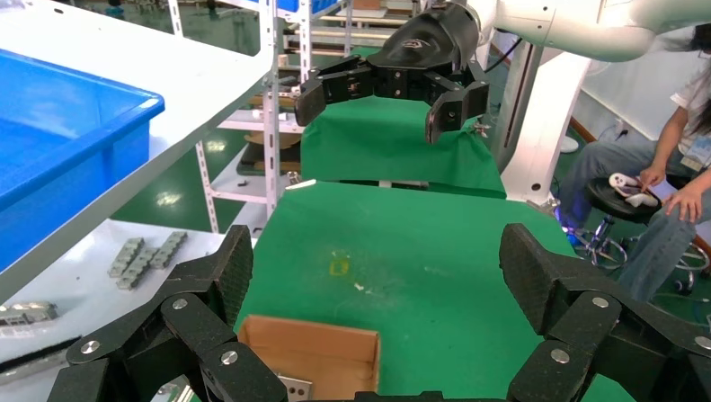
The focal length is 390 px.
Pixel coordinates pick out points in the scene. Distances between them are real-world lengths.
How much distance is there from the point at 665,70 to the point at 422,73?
3.06m

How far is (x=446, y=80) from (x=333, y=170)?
1.19 metres

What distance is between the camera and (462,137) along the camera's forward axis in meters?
1.34

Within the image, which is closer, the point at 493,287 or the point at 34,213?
the point at 34,213

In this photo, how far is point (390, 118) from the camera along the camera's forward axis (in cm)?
136.9

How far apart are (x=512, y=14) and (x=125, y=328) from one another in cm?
59.5

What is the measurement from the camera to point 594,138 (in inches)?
132.41

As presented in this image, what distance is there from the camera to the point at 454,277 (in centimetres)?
67.7

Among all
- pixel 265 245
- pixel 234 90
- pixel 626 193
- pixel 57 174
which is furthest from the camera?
pixel 626 193

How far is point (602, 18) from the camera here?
0.52m

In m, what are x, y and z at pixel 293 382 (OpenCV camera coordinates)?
(-0.079, 0.229, 0.485)

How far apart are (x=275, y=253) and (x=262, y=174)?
3.878 feet

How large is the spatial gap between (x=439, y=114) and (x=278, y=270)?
47.2 cm

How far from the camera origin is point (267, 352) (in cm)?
52.8

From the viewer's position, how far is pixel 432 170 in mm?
1417

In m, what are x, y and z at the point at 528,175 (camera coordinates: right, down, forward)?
(0.830, -0.120, 1.890)

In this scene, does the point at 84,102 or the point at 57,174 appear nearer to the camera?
the point at 57,174

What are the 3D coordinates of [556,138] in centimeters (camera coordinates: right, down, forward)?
(89.6, -28.0, 175.9)

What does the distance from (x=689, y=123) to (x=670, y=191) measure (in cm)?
31.2

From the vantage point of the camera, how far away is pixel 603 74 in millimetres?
3270

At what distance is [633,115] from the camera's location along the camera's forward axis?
2.86 metres

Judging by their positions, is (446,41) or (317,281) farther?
(317,281)

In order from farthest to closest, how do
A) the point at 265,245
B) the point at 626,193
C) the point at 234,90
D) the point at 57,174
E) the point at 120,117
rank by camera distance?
the point at 626,193, the point at 265,245, the point at 234,90, the point at 120,117, the point at 57,174
